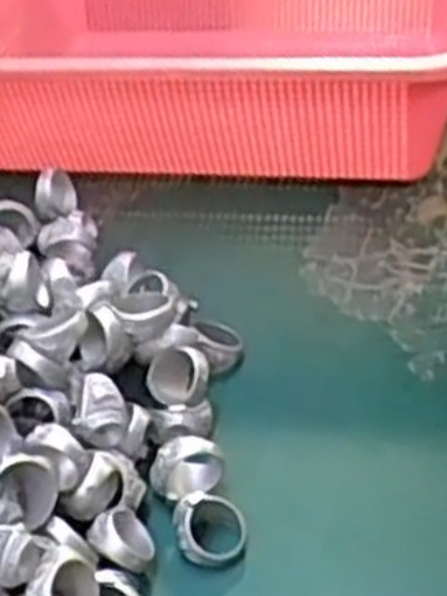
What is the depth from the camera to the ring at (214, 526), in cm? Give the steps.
Edge pixels: (210, 494), (210, 569)
True size across the line of sight ≈ 2.7 cm
Apparent size = 569 - 494 = 75 px
Focal length ≈ 1060 px
Depth = focal length × true size / apparent size = 1060 × 2.7 / 75 = 38.2 cm
